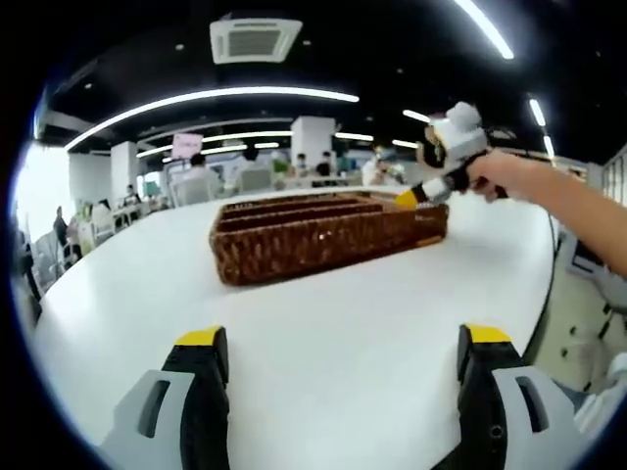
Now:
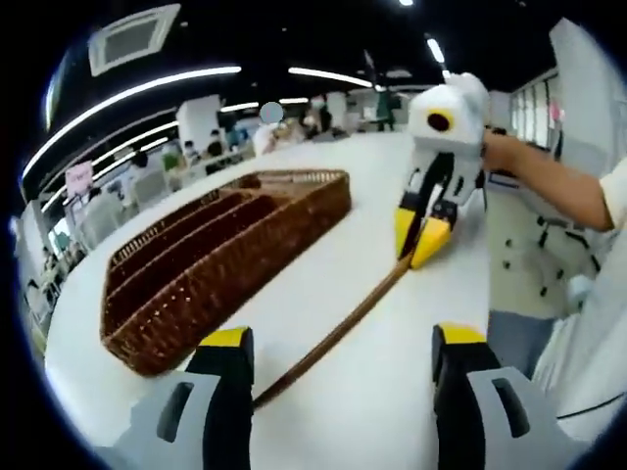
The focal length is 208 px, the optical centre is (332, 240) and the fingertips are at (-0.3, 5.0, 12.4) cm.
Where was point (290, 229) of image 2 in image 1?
[399, 230]
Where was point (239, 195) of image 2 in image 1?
[355, 200]
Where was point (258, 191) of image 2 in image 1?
[372, 201]
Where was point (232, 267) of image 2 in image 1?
[350, 236]
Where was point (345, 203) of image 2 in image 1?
[443, 229]
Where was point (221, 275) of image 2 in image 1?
[340, 237]
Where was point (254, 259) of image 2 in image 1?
[365, 239]
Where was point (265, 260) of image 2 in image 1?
[372, 245]
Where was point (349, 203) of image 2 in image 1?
[445, 231]
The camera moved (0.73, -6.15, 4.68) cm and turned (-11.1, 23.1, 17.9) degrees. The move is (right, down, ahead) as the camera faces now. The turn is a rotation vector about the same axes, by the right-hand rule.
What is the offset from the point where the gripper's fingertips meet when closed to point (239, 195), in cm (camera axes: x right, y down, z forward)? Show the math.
Match in image 1: (355, 200)
Lens distortion: too large to triangulate
Estimated depth ≈ 30.4 cm
Right of the camera ≈ -14.9 cm
Down from the camera ≈ -7.3 cm
Offset = (right, down, depth) - fingertips = (-14.9, -7.3, 30.4) - (-0.3, 5.0, 12.4) = (-14.6, -12.3, 18.0) cm
Is that point where the fingertips would close? no
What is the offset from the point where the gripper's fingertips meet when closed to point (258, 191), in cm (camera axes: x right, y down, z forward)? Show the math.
Match in image 1: (372, 201)
Lens distortion: small
Corrected for the turn = (372, 201) rotated by (11.1, -23.1, -17.9) degrees = (266, 158)
Parallax in y = 158 - 191 = -33 px
Pixels from centre = 158 - 240 = -82 px
Depth = (focal length * move down - pixels from centre * move ahead) / parallax = (208 * (-6.15) - (-82) * 4.68) / (-33) = (-1279.2 - (-383.76)) / (-33) = -895.44 / (-33) = 27.1 cm
Right of the camera ≈ -10.4 cm
Down from the camera ≈ -6.9 cm
Offset = (right, down, depth) - fingertips = (-10.4, -6.9, 27.1) - (-0.3, 5.0, 12.4) = (-10.1, -11.9, 14.7) cm
Is that point where the fingertips would close? no
